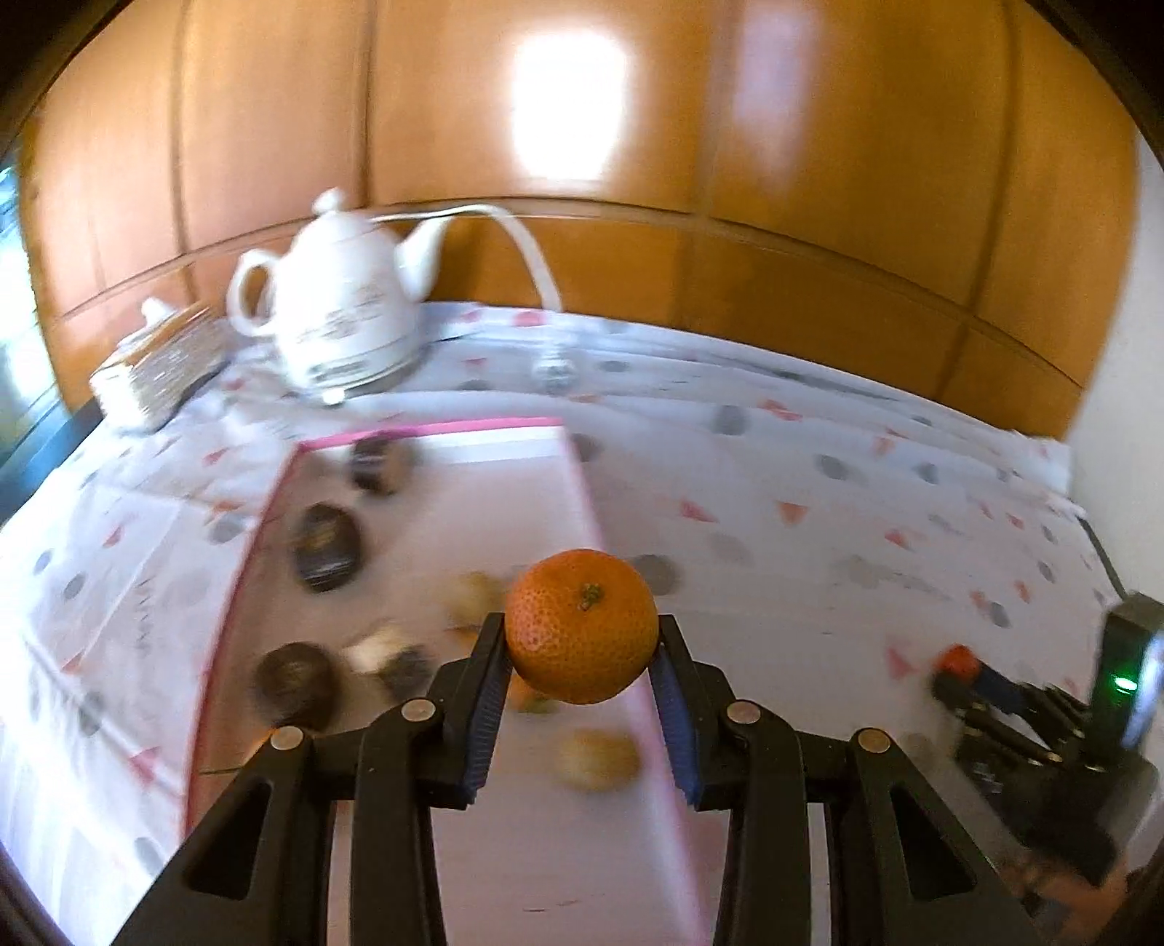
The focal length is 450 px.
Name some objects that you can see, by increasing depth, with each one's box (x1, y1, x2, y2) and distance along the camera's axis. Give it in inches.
pink-rimmed white tray: [188, 418, 714, 946]; 5.0 in
brown potato: [557, 728, 641, 792]; 5.6 in
brown potato: [444, 571, 504, 628]; 7.7 in
white electric kettle: [226, 189, 450, 391]; 12.2 in

